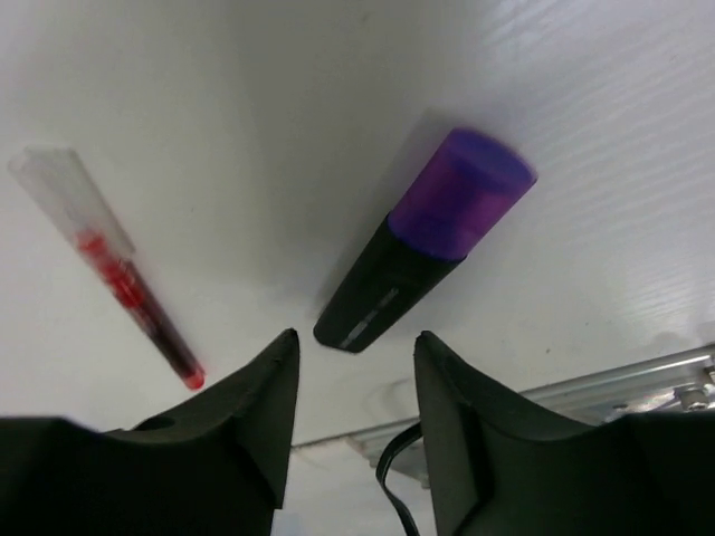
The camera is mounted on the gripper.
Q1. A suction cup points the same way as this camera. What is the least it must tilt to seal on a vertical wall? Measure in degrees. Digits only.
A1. 40

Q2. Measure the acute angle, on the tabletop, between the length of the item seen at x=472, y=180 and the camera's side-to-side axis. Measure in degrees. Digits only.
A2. 63

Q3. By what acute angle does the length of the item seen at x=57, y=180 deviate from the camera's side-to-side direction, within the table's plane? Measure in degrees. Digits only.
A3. 88

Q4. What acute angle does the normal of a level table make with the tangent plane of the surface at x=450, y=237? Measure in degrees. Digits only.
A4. 88

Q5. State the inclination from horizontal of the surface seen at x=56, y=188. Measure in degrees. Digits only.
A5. 1

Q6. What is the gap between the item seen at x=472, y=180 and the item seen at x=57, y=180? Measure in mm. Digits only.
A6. 61

